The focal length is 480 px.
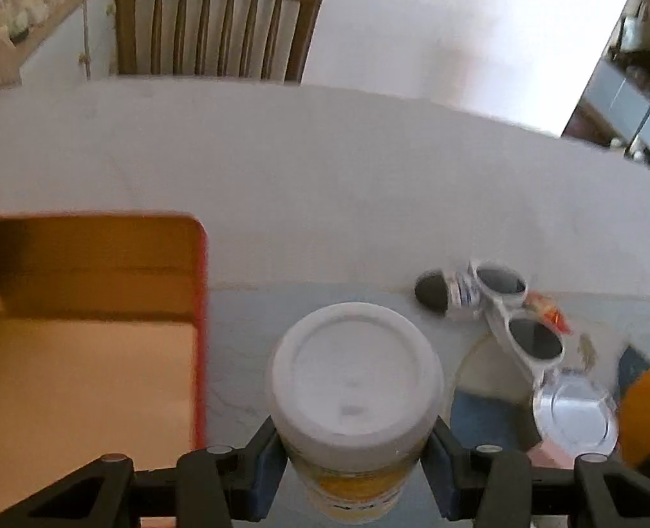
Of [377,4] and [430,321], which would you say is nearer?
[430,321]

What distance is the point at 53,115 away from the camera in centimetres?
43.7

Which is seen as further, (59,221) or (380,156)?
(380,156)

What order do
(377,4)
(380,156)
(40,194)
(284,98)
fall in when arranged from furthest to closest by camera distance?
(377,4) → (284,98) → (380,156) → (40,194)

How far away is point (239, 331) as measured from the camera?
0.30 metres

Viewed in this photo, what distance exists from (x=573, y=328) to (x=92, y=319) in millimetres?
363

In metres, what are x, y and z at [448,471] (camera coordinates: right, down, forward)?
(0.027, 0.045, 0.095)

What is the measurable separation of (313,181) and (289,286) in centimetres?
12.3

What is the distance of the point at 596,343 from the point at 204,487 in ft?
1.20

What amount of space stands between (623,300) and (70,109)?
0.59 m

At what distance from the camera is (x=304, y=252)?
1.178 feet

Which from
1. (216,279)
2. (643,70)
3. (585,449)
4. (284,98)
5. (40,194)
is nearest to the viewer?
(585,449)

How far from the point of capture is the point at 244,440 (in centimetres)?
25.2

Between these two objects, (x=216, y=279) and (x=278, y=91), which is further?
(x=278, y=91)

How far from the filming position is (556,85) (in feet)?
4.08

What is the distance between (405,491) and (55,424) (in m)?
0.20

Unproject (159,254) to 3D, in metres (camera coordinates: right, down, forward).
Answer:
(-0.103, -0.008, 0.287)

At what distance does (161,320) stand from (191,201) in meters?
0.12

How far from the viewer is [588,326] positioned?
361 mm

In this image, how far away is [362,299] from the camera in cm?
33.7

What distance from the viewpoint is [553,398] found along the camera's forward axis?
27.7 centimetres

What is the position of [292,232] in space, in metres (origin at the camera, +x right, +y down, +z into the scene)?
(-0.025, -0.025, 0.371)

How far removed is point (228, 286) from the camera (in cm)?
32.4
